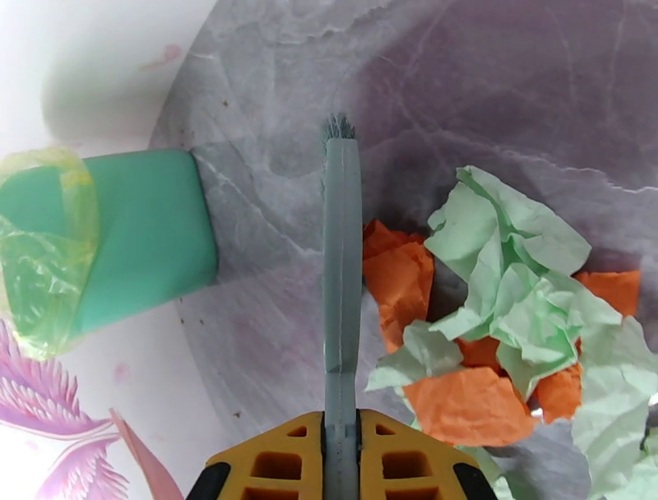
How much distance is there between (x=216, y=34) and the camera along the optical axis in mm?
293

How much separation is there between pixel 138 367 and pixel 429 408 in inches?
27.66

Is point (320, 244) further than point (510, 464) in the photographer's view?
Yes

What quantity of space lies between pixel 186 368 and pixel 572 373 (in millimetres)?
760

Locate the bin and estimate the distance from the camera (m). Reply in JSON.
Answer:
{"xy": [132, 234], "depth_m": 0.309}

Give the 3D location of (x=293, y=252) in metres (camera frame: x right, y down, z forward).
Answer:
(-0.035, 0.002, 0.267)

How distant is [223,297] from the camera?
408mm

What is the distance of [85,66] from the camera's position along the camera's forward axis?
281 millimetres

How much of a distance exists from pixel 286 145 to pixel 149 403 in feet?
2.221

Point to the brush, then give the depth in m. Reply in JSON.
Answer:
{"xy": [341, 264], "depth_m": 0.081}

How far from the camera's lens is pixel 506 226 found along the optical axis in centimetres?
12.8

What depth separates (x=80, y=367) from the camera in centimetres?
54.0

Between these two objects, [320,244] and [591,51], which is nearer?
[591,51]

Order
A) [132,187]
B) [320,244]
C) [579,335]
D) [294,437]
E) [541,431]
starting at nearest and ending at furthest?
[294,437] → [579,335] → [541,431] → [320,244] → [132,187]

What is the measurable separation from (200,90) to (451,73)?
31.0 cm

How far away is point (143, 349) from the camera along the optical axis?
0.643 m

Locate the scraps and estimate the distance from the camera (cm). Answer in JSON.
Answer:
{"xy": [493, 330], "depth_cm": 12.0}

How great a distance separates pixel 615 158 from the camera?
95 millimetres

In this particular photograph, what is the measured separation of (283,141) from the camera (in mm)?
245

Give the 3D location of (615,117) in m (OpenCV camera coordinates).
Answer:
(0.106, -0.051, 0.089)
